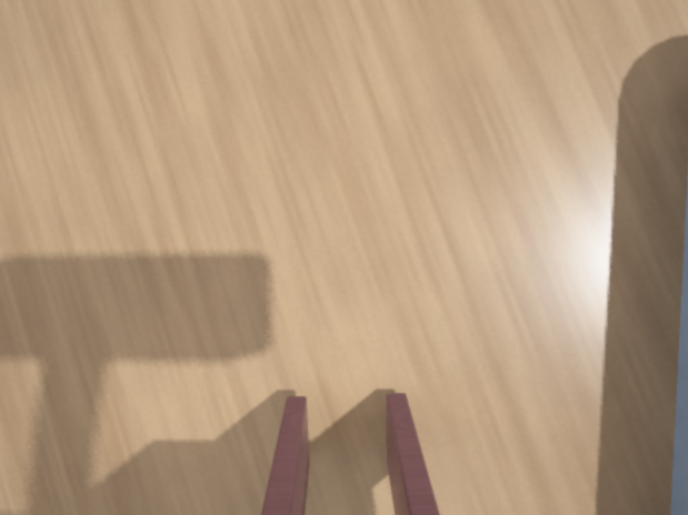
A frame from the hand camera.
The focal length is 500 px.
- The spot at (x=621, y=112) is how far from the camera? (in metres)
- About 0.117 metres from the camera.
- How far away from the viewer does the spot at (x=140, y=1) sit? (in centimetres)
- 13.5 centimetres or so.
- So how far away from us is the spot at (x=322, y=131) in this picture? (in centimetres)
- Looks like 12.7 centimetres.
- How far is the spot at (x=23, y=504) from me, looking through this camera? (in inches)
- Roughly 5.2 inches.
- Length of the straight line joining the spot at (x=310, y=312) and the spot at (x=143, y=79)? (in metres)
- I get 0.077 metres.
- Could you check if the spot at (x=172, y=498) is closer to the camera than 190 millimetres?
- yes
